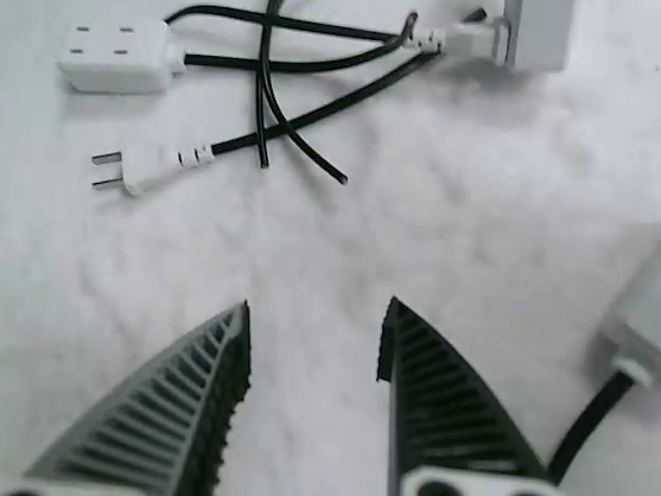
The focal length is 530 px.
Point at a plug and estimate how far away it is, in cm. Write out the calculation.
Position in the image: (106, 59)
Opposite edges: (59, 57), (183, 57)
Size in the image = 183 − 59 = 124 px
Actual size ≈ 5.4 cm
Distance = focal length × actual size / size in the image = 530 × 5.4 / 124 = 23.1 cm
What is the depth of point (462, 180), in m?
0.20
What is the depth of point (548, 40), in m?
0.18
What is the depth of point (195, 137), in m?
0.23
